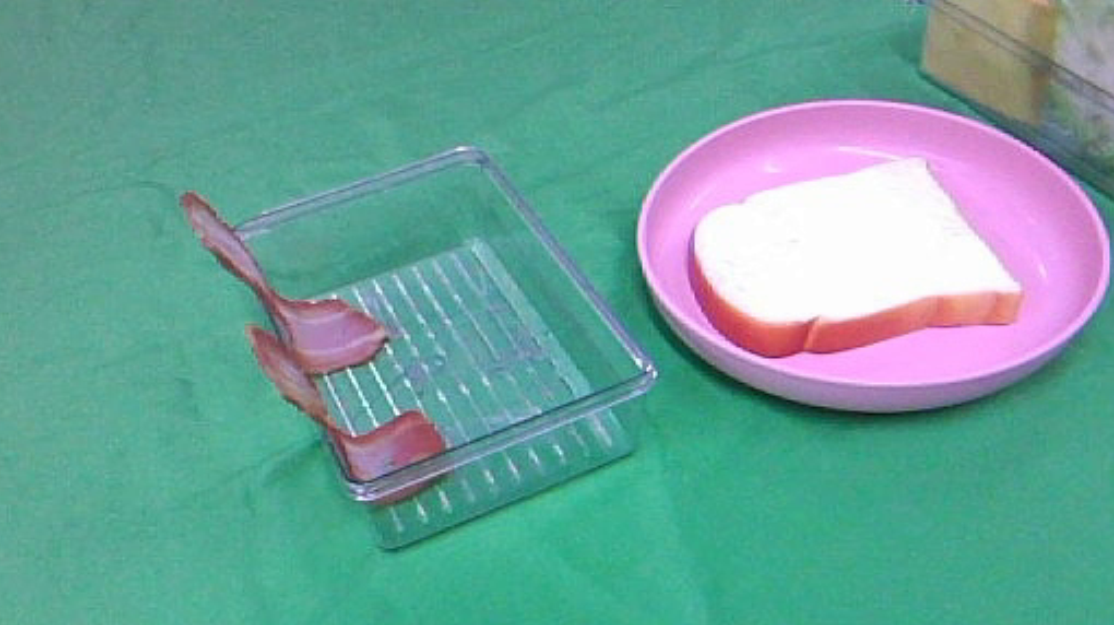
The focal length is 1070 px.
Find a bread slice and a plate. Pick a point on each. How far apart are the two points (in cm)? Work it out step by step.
Bread slice: pixel (842, 261), depth ≈ 49.9 cm
Plate: pixel (1027, 206), depth ≈ 52.7 cm
Difference in the image plane ≈ 10.3 cm
Depth difference = 52.7 − 49.9 = 2.8 cm
Total distance = √(difference in the image plane² + depth difference²) = √(10.3² + 2.8²) = 10.7 cm
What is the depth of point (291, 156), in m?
0.638
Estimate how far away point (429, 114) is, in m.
0.656
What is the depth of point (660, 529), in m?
0.441
